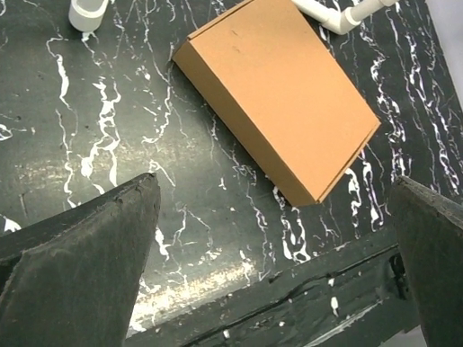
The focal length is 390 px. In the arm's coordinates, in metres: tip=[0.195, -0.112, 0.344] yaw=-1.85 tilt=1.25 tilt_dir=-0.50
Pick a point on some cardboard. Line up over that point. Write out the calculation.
Cardboard: at (259, 66)
Going straight down, the gripper lands at: (106, 229)
Error right in the image ≈ 0.148 m
Error up in the image ≈ 0.207 m
Image right, in the arm's axes = (cos(yaw), sin(yaw)) = (cos(-1.85), sin(-1.85)) = (-0.276, -0.961)
Image up, in the arm's axes = (-sin(yaw), cos(yaw)) = (0.961, -0.276)
Move = error right · image right + error up · image up = 0.148 · (-0.276, -0.961) + 0.207 · (0.961, -0.276) = (0.158, -0.199) m
Goal = tip + move = (0.195, -0.112) + (0.158, -0.199) = (0.353, -0.311) m
Length of the move = √(0.158² + (-0.199)²) = 0.254 m
Lined up before moving (within 0.02 m)? 0.254 ≥ 0.02, so no
